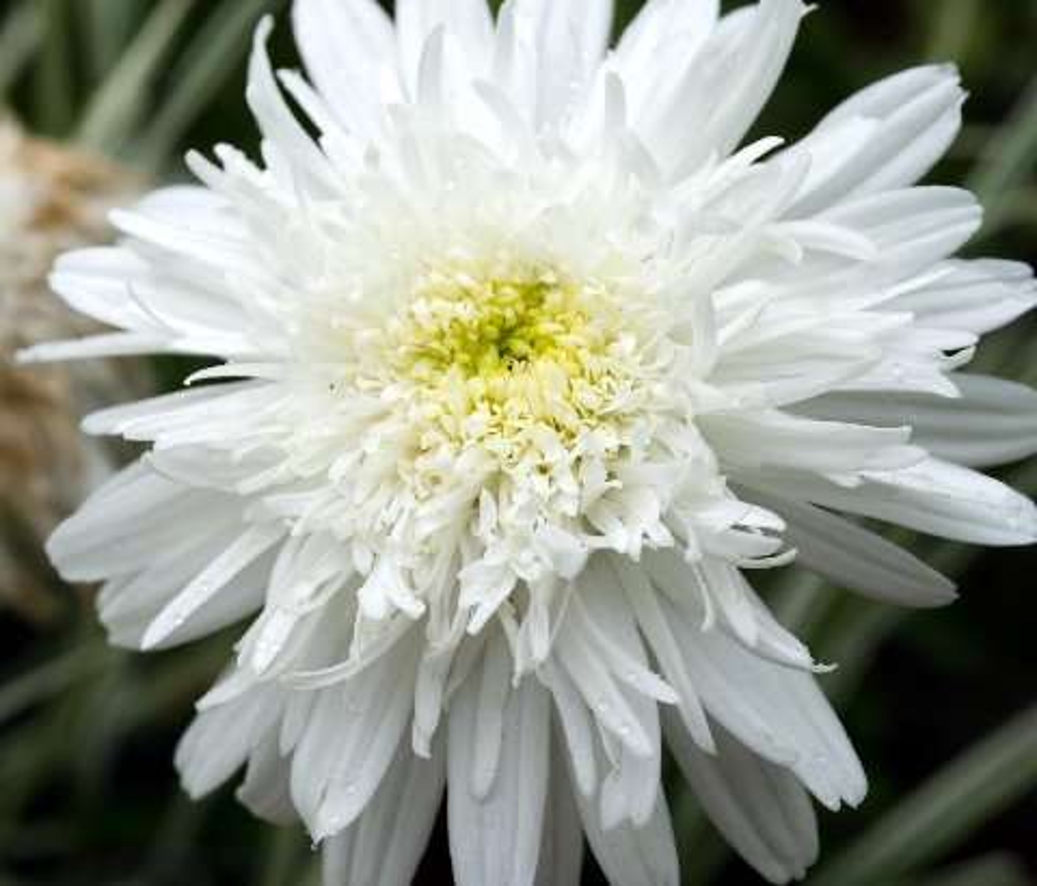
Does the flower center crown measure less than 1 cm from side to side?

No.

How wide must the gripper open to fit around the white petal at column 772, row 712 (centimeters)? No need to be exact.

Approx. 1 cm.

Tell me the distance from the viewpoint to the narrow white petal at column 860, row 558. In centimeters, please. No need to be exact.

Approx. 24 cm.

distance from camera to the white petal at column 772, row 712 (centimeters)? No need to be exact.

Approx. 24 cm.

